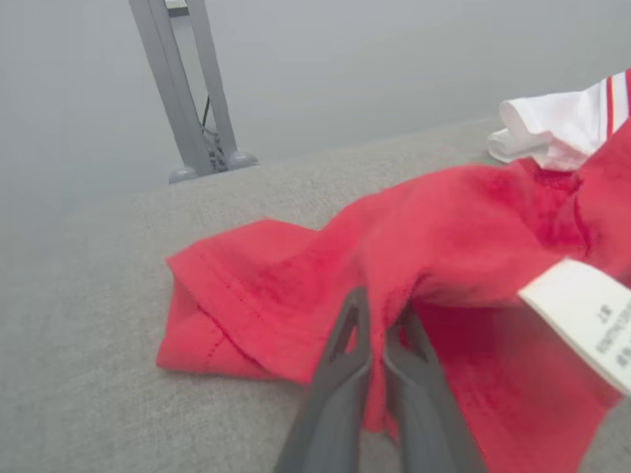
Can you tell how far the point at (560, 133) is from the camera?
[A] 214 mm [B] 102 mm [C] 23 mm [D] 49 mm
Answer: [A] 214 mm
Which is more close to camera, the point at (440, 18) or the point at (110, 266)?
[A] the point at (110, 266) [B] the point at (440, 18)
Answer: [A] the point at (110, 266)
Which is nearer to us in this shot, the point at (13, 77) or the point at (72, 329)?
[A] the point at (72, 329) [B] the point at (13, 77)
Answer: [A] the point at (72, 329)
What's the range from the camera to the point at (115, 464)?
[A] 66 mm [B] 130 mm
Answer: [B] 130 mm
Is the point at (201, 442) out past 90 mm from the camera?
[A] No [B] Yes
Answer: [B] Yes
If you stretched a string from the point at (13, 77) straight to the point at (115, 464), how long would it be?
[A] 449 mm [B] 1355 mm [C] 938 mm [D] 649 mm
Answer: [A] 449 mm
